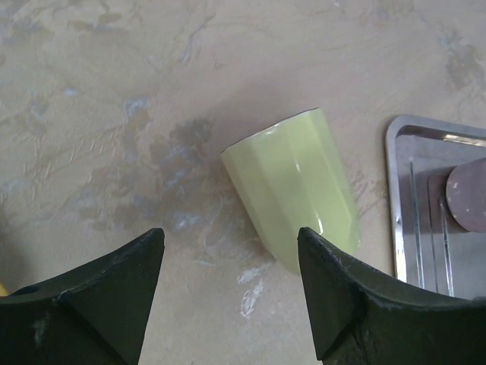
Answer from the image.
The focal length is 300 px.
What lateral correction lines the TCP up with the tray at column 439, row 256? Right 22.5 cm
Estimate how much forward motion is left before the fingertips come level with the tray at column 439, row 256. 7.9 cm
